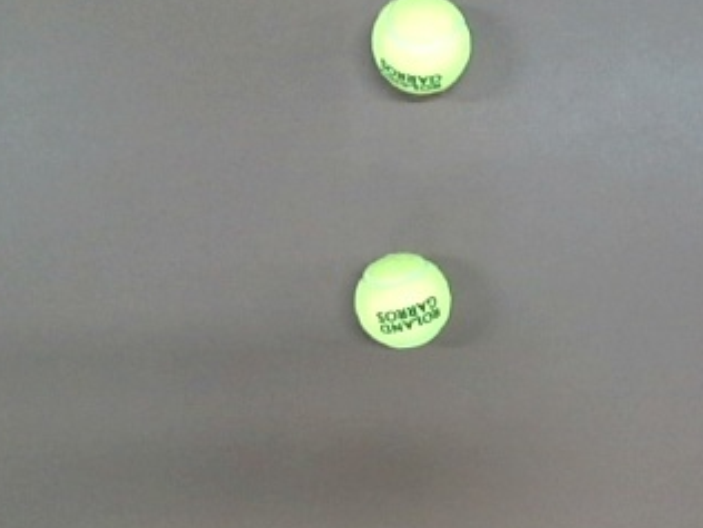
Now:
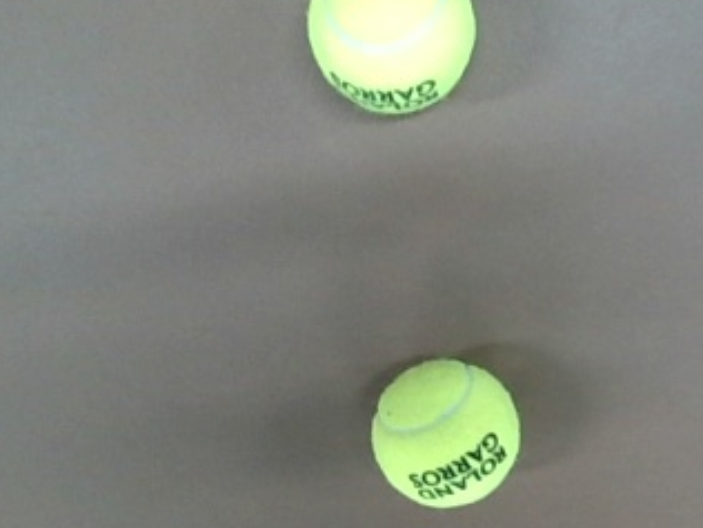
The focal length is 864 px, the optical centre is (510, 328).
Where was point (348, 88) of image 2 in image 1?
[388, 69]
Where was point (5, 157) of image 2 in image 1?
[153, 75]
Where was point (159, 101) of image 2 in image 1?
[263, 60]
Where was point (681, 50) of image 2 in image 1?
[589, 93]
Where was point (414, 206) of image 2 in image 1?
[410, 157]
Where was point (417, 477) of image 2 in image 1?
[381, 315]
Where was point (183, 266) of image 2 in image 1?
[252, 167]
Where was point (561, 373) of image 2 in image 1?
[483, 283]
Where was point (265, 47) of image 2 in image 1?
[338, 42]
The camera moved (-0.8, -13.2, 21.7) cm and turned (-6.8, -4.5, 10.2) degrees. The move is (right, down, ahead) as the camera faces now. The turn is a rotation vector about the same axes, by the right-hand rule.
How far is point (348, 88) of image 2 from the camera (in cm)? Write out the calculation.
In image 1: (388, 69)
Lens distortion: small
With the camera's turn undone = (388, 69) rotated by (6.8, 4.5, -10.2) degrees = (398, -23)
Disparity in y = -23 - 88 = -111 px
Pixels from centre = -23 - 328 = -351 px
Depth = (focal length * move down - pixels from centre * move ahead) / disparity = (864 * (-13.2) - (-351) * 21.7) / (-111) = (-11404.8 - (-7616.7)) / (-111) = -3788.1 / (-111) = 34.1 cm
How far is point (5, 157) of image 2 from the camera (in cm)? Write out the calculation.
In image 1: (153, 75)
Lens distortion: small
With the camera's turn undone = (153, 75) rotated by (6.8, 4.5, -10.2) degrees = (170, 33)
Disparity in x = 170 - 5 = 165 px
Pixels from centre = 170 - 510 = -340 px
Depth = (focal length * move right - pixels from centre * move ahead) / disparity = (864 * (-0.8) - (-340) * 21.7) / 165 = (-691.2 - (-7378)) / 165 = 6686.8 / 165 = 40.5 cm
